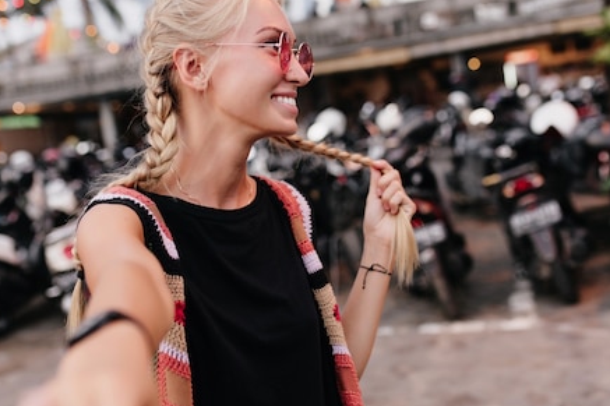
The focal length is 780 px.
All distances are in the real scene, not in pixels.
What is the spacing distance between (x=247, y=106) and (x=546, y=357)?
3.76m

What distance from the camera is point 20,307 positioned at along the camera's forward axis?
743 cm

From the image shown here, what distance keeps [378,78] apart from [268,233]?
26150 mm

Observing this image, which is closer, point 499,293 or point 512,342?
point 512,342

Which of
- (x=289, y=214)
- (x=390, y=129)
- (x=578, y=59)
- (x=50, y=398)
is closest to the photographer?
(x=50, y=398)

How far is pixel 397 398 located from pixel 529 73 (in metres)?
15.5

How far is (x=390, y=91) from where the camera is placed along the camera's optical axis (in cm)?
2722

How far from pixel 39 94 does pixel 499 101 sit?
20.8 m

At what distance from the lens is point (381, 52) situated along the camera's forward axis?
22.8 meters

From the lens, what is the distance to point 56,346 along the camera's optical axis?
6.56m

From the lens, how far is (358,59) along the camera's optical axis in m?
23.1

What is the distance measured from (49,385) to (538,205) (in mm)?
5203

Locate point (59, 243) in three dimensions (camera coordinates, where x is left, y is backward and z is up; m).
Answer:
(2.05, -6.45, -0.34)

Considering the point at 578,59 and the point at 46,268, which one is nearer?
the point at 46,268

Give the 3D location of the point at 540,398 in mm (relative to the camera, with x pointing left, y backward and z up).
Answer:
(-1254, -4166, -1039)

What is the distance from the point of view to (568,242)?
6017 mm

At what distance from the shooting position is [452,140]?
1019cm

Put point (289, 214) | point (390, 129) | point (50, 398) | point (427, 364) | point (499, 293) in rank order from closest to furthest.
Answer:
point (50, 398) < point (289, 214) < point (427, 364) < point (499, 293) < point (390, 129)

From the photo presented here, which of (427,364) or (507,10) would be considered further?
(507,10)

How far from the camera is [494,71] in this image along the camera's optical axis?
2725 cm

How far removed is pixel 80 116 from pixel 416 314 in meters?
30.4

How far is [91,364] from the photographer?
721 millimetres

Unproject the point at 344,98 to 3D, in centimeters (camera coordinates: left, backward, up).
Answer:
(-139, -2767, 373)
